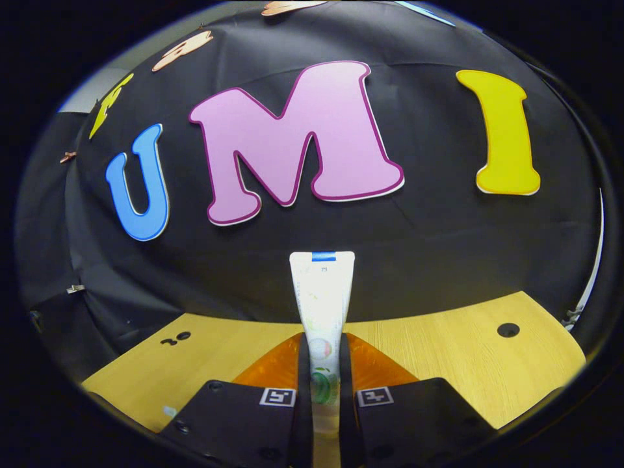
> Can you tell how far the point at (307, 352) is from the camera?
In camera coordinates, the point at (307, 352) has a depth of 106 millimeters.
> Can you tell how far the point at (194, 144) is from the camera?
In camera coordinates, the point at (194, 144) has a depth of 331 millimeters.
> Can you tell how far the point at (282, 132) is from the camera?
In camera coordinates, the point at (282, 132) has a depth of 304 millimeters.
